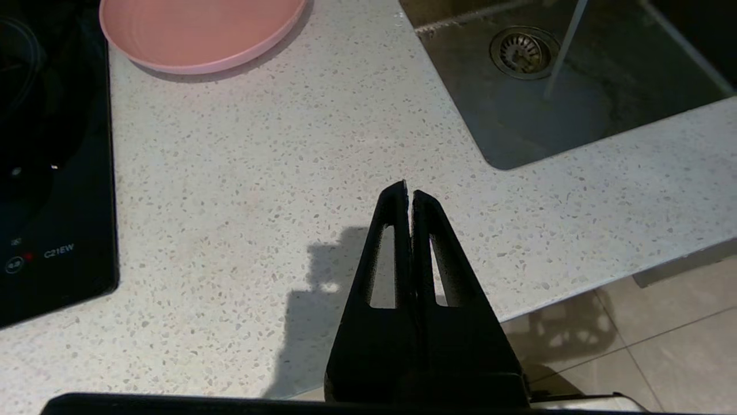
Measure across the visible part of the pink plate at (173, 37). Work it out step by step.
Actual span ≈ 15.3 cm
Endpoints: (106, 37), (284, 37)
Span in the image = 284 - 106 = 178 px
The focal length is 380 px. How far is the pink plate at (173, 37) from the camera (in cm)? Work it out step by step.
Depth = focal length × actual span / span in the image = 380 × 15.3 / 178 = 32.7 cm
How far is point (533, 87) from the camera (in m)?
0.590
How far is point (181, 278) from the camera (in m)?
0.271
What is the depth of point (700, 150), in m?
0.292
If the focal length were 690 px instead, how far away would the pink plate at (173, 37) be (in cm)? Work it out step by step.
Depth = focal length × actual span / span in the image = 690 × 15.3 / 178 = 59.3 cm
